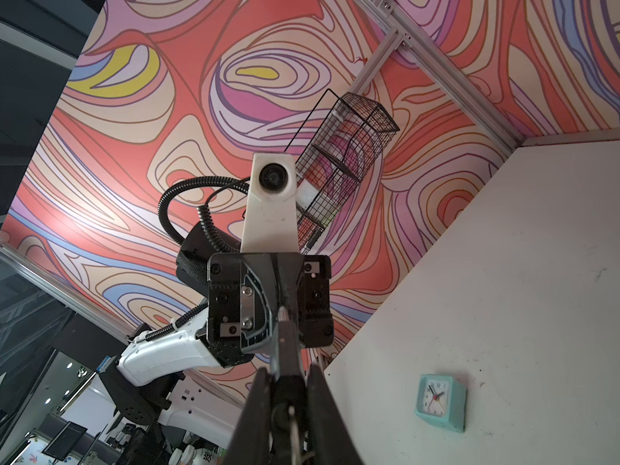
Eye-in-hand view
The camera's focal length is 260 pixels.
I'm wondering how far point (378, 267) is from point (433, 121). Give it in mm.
378 millimetres
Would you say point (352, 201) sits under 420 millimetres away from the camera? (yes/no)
no
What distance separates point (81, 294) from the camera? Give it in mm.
695 millimetres
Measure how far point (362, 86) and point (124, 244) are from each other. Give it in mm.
729 millimetres
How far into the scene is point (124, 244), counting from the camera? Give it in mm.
676 millimetres
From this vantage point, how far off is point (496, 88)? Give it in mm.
612 millimetres
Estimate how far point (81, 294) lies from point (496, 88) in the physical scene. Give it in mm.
1170 millimetres
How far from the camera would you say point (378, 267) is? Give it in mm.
757 millimetres
